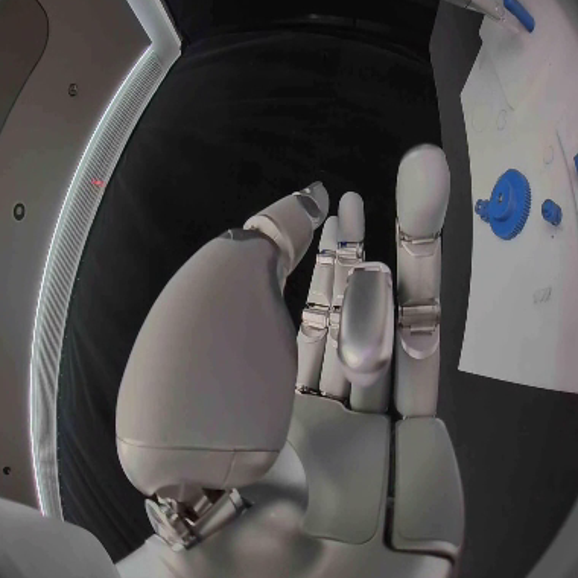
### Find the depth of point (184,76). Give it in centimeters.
Approximately 88.4 centimeters.

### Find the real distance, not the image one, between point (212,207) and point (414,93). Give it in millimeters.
Approximately 834 millimeters.

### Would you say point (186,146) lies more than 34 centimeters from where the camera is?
Yes.

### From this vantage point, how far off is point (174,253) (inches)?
Approximately 28.8 inches.

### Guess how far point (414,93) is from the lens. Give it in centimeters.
Approximately 54.0 centimeters.

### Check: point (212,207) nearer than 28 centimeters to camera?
No.

